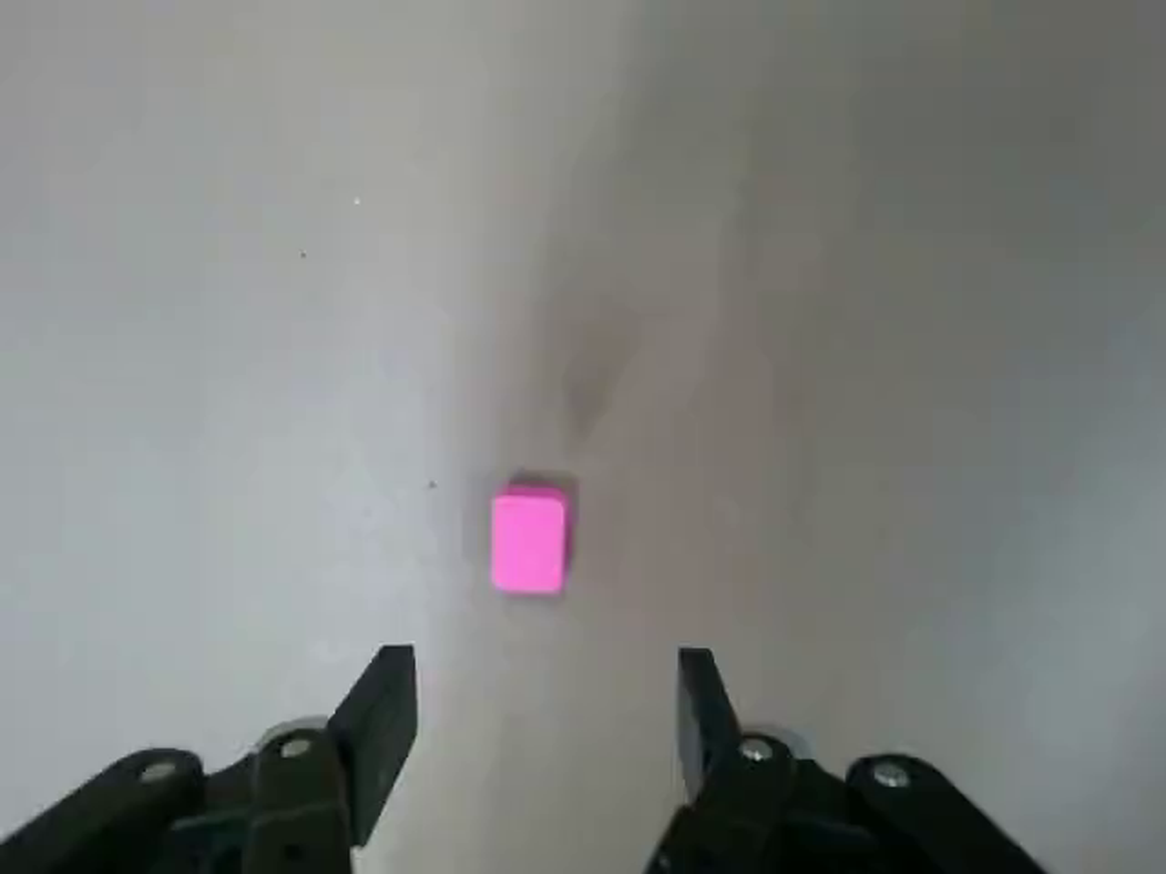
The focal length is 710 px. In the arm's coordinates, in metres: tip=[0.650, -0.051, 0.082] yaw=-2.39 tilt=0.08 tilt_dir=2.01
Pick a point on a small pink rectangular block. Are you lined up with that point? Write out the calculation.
Small pink rectangular block: pixel (529, 527)
Where the gripper would land: (570, 551)
Offset right in the image: about -0.013 m
Offset up in the image: about 0.011 m
Image right, in the arm's axes = (cos(yaw), sin(yaw)) = (cos(-2.39), sin(-2.39)) = (-0.731, -0.683)
Image up, in the arm's axes = (-sin(yaw), cos(yaw)) = (0.683, -0.731)
Move = offset right * image right + offset up * image up = -0.013 * (-0.731, -0.683) + 0.011 * (0.683, -0.731) = (0.017, 0.001) m
New position = tip + move = (0.650, -0.051) + (0.017, 0.001) = (0.667, -0.050) m
Distance to move = sqrt(0.017^2 + 0.001^2) = 0.017 m
Lined up (within 0.02 m)? 0.017 < 0.02, so yes
